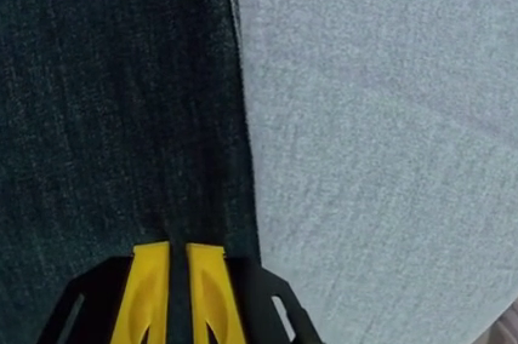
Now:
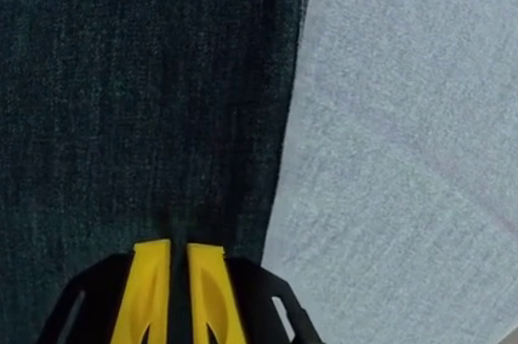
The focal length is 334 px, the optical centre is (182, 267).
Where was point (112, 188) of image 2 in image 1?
[99, 207]
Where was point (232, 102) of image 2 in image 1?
[187, 93]
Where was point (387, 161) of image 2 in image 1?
[367, 107]
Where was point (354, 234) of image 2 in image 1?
[352, 192]
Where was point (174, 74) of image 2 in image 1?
[124, 83]
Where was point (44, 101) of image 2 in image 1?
[16, 142]
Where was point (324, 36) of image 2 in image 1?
out of view
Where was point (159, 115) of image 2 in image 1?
[122, 126]
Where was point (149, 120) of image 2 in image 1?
[114, 133]
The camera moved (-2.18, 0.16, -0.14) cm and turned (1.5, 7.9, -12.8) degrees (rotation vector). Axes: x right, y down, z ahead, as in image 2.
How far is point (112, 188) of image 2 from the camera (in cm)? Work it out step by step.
Same point in image 1: (99, 207)
Lens distortion: small
Corrected for the turn = (99, 207) rotated by (-1.5, -7.9, 12.8) degrees = (64, 191)
Disparity in x = 64 - 112 = -48 px
Pixels from centre = 64 - 182 = -118 px
Depth = (focal length · move right - pixels from centre · move ahead) / disparity = (334 · (-2.18) - (-118) · (-0.14)) / (-48) = (-728.12 - 16.52) / (-48) = -744.64 / (-48) = 15.5 cm
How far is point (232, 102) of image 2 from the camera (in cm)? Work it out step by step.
Same point in image 1: (187, 93)
Lens distortion: too large to triangulate
Depth ≈ 13.4 cm
